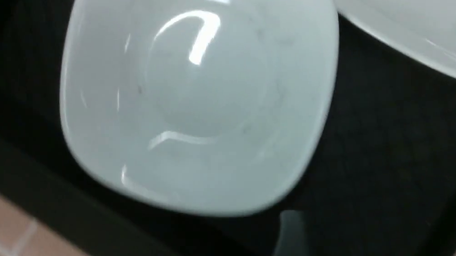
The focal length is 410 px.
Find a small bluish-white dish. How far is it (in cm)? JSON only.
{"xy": [200, 92], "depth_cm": 21.5}
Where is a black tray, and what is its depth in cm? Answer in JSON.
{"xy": [400, 151], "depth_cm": 20.6}
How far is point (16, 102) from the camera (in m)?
0.23
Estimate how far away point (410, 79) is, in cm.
20.4
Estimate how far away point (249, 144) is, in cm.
20.5
